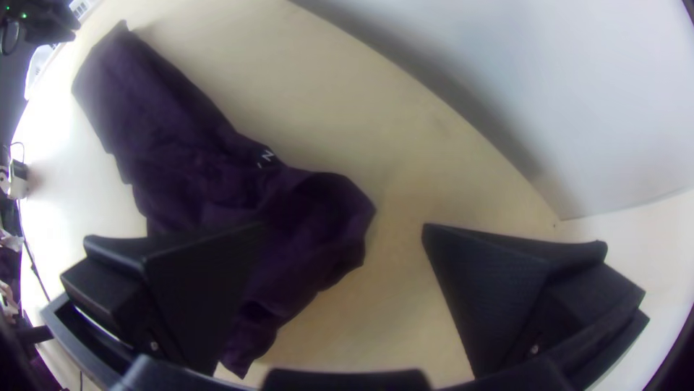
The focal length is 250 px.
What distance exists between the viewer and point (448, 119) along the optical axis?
1.099 ft

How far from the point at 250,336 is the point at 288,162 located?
0.644 feet

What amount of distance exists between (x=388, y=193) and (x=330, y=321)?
16.7 centimetres

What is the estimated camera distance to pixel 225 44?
1.016 ft

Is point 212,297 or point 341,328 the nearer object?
point 212,297

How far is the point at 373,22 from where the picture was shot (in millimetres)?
510

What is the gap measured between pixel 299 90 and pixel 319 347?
1.048ft

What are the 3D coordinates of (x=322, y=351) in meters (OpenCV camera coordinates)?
(-0.029, 0.217, 0.231)

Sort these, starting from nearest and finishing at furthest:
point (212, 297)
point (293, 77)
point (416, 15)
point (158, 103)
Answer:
point (212, 297)
point (158, 103)
point (293, 77)
point (416, 15)

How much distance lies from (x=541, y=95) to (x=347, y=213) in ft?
1.497

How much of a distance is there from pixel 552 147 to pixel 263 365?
68.4 centimetres

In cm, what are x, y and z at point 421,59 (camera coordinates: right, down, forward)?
(16.8, -24.5, 51.6)

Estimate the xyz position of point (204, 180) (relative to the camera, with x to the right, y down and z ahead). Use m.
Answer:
(-0.142, 0.015, 0.218)

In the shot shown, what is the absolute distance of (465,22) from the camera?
370mm

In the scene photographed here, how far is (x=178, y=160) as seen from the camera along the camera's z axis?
22.1 cm

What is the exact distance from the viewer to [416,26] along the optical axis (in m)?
0.450

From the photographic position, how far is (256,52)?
31.3 centimetres

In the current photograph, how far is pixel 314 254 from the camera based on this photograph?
0.637 feet

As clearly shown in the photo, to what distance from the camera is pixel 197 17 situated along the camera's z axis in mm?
316

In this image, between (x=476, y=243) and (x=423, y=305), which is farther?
(x=423, y=305)

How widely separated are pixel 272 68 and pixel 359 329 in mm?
351

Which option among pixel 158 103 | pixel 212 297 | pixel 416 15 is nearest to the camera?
pixel 212 297
